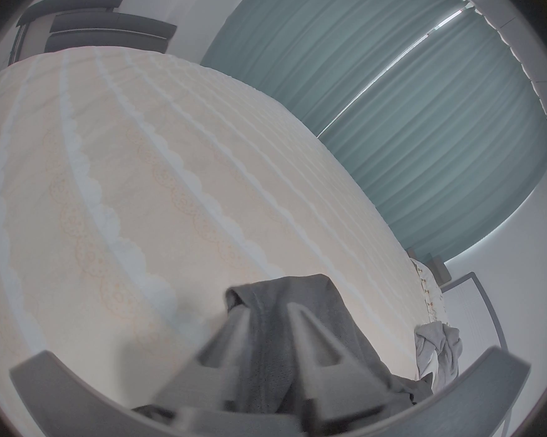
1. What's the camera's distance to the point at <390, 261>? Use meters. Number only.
0.469
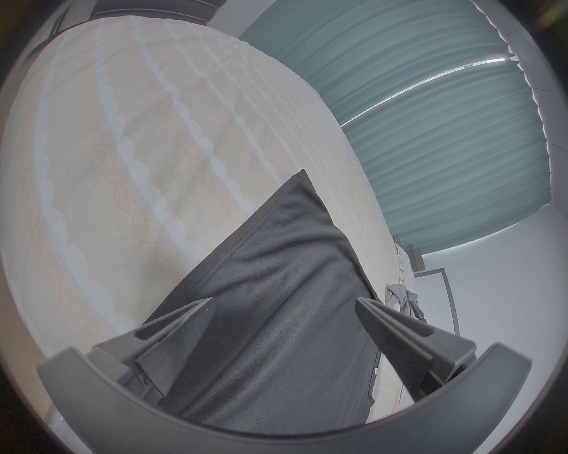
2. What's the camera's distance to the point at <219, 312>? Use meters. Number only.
0.107
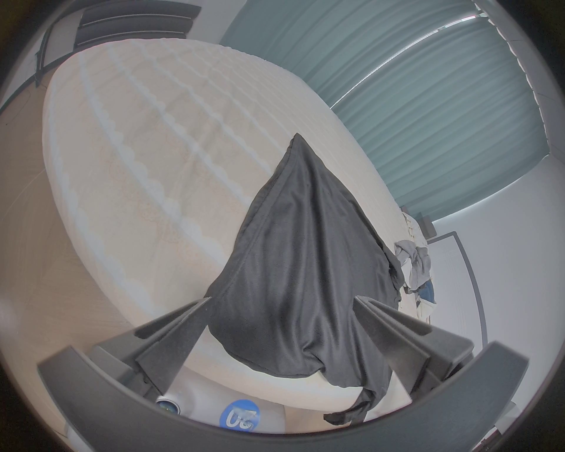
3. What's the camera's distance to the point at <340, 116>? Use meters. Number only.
1.237
